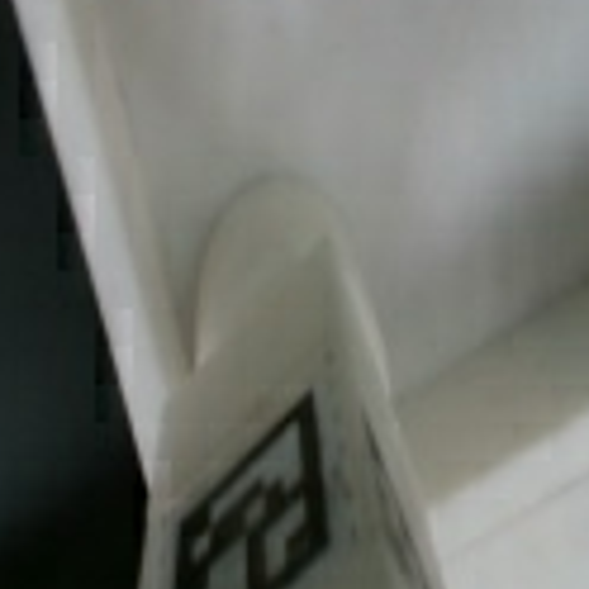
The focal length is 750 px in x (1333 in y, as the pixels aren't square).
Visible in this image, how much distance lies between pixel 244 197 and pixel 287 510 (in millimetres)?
65

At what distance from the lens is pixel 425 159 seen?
146 millimetres

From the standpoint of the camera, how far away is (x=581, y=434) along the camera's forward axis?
0.433 feet

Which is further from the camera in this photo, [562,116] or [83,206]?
[562,116]

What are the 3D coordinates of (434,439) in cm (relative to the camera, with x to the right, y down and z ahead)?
(2.7, 1.6, 14.4)

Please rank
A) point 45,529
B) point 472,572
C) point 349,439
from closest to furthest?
point 349,439 → point 472,572 → point 45,529

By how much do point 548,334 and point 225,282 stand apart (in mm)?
65

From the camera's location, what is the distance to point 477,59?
143 millimetres

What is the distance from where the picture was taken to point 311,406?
92mm

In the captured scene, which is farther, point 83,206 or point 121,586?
point 121,586

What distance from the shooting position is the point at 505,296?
0.503 ft

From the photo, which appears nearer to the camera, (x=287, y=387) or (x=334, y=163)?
(x=287, y=387)

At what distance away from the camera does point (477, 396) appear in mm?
147

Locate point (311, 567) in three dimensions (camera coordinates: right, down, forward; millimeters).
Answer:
(2, 15, 75)

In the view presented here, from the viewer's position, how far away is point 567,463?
133mm

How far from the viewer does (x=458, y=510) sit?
0.13 metres

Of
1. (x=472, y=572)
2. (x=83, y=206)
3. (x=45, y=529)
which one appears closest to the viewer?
(x=83, y=206)

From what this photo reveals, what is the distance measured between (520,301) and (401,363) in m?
0.03

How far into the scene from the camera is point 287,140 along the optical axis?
14.3cm

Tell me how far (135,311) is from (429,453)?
0.06 meters

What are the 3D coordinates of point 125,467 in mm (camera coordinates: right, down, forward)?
(-35, 20, 156)

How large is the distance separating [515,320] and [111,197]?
8.4 centimetres

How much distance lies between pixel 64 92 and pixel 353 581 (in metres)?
0.07
